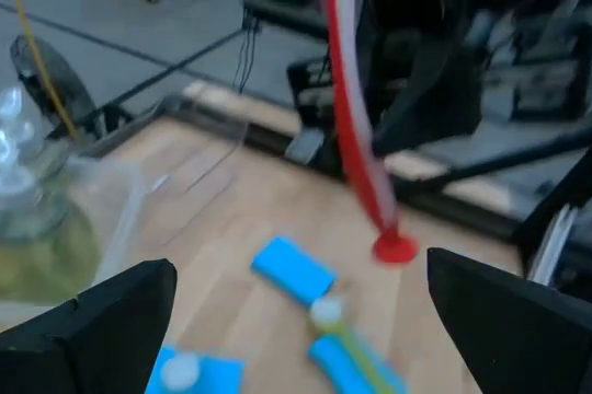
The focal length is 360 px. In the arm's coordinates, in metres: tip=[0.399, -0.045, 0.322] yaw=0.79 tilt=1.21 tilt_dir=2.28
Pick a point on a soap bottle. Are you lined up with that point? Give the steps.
Soap bottle: at (44, 154)
Where the gripper would land if it went straight down: below the image
Error right in the image ≈ -0.186 m
Error up in the image ≈ 0.193 m
Image right, in the arm's axes = (cos(yaw), sin(yaw)) = (cos(0.79), sin(0.79)) = (0.704, 0.710)
Image up, in the arm's axes = (-sin(yaw), cos(yaw)) = (-0.710, 0.704)
Move = error right × image right + error up × image up = -0.186 × (0.704, 0.710) + 0.193 × (-0.710, 0.704) = (-0.268, 0.004) m
Goal = tip + move = (0.399, -0.045) + (-0.268, 0.004) = (0.131, -0.041) m
Distance to move = √((-0.268)² + 0.004²) = 0.268 m
Lined up (within 0.02 m)? 0.268 ≥ 0.02, so no
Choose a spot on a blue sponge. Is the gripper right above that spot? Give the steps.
Blue sponge: at (282, 263)
Where the gripper would land if it went straight down: below the image
Error right in the image ≈ 0.072 m
Error up in the image ≈ 0.247 m
Image right, in the arm's axes = (cos(yaw), sin(yaw)) = (cos(0.79), sin(0.79)) = (0.704, 0.710)
Image up, in the arm's axes = (-sin(yaw), cos(yaw)) = (-0.710, 0.704)
Move = error right × image right + error up × image up = 0.072 × (0.704, 0.710) + 0.247 × (-0.710, 0.704) = (-0.125, 0.225) m
Goal = tip + move = (0.399, -0.045) + (-0.125, 0.225) = (0.274, 0.180) m
Distance to move = √((-0.125)² + 0.225²) = 0.257 m
Lined up (within 0.02 m)? 0.257 ≥ 0.02, so no
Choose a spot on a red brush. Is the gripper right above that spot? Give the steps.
Red brush: at (365, 171)
Where the gripper would land if it went straight down: below the image
Error right in the image ≈ 0.043 m
Error up in the image ≈ 0.074 m
Image right, in the arm's axes = (cos(yaw), sin(yaw)) = (cos(0.79), sin(0.79)) = (0.704, 0.710)
Image up, in the arm's axes = (-sin(yaw), cos(yaw)) = (-0.710, 0.704)
Move = error right × image right + error up × image up = 0.043 × (0.704, 0.710) + 0.074 × (-0.710, 0.704) = (-0.022, 0.083) m
Goal = tip + move = (0.399, -0.045) + (-0.022, 0.083) = (0.377, 0.038) m
Distance to move = √((-0.022)² + 0.083²) = 0.086 m
Lined up (within 0.02 m)? 0.086 ≥ 0.02, so no
